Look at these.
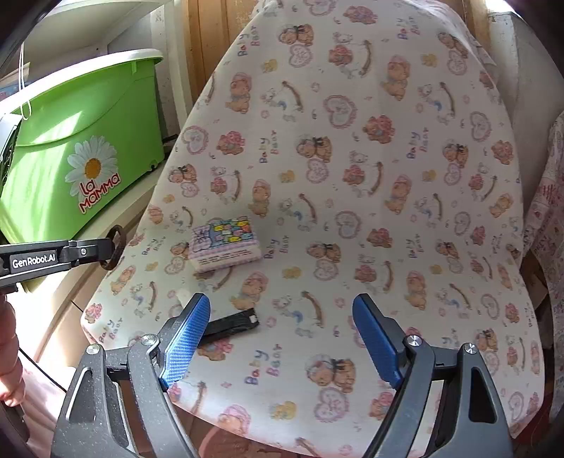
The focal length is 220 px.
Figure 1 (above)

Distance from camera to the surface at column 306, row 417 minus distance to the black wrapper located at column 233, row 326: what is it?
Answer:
about -5.7 cm
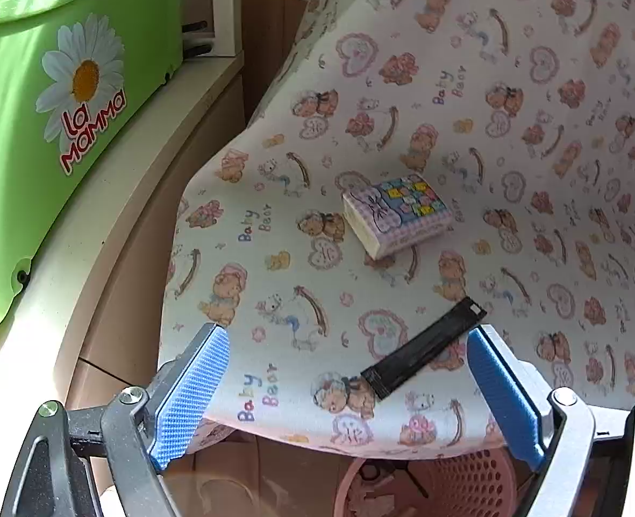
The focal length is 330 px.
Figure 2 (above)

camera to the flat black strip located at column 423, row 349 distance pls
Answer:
about 20.2 cm
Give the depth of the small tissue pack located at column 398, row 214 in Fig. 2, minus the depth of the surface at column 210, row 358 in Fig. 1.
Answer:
8.3 cm
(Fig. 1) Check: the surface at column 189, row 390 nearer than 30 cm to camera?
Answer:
yep
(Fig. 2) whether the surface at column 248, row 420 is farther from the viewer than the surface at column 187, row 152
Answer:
nope
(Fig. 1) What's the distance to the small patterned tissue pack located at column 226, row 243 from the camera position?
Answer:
about 21.3 cm
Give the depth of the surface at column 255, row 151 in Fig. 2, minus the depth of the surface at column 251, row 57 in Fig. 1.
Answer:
9.0 cm
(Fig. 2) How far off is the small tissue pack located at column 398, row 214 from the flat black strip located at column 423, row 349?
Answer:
about 9.8 cm
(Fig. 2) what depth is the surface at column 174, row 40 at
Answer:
about 31.0 cm
